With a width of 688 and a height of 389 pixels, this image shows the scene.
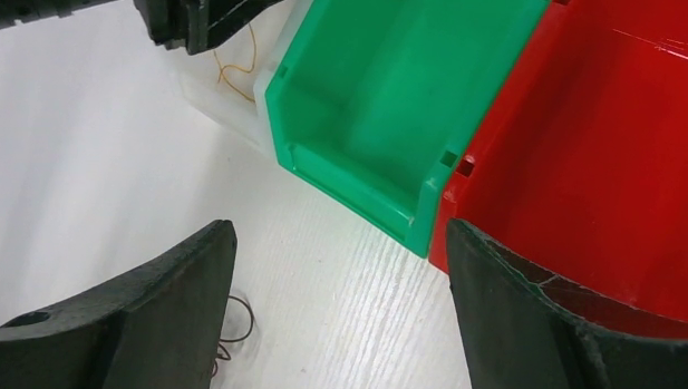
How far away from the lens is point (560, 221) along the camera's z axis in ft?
0.91

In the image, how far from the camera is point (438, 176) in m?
0.23

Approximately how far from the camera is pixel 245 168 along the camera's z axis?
0.38 m

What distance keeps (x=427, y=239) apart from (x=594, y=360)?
0.657 feet

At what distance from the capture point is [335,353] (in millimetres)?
334

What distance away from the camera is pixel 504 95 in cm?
22.3

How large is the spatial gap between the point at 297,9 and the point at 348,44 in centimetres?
4.1

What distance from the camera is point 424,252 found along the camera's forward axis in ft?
0.90

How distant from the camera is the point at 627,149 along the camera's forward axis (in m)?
0.27

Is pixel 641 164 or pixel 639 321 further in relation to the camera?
pixel 641 164

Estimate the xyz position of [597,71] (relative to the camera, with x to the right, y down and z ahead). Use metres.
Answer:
(0.146, -0.071, 0.275)

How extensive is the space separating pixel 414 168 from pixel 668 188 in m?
0.14

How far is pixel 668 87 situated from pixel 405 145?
152 millimetres

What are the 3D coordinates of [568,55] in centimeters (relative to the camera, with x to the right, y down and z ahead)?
(12.1, -7.5, 25.6)

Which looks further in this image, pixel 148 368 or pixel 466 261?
pixel 466 261

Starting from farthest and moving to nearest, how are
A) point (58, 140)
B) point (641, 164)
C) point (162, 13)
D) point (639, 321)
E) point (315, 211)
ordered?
1. point (58, 140)
2. point (315, 211)
3. point (641, 164)
4. point (162, 13)
5. point (639, 321)

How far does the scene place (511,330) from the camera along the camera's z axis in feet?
0.30

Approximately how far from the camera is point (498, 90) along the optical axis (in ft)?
0.74

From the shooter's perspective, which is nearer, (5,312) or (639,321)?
(639,321)

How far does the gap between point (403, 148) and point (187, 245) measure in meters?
0.22

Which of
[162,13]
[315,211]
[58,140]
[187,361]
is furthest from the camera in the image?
[58,140]

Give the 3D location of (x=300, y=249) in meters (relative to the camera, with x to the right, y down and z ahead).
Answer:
(-0.032, 0.039, 0.353)

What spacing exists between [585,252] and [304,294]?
0.606 ft
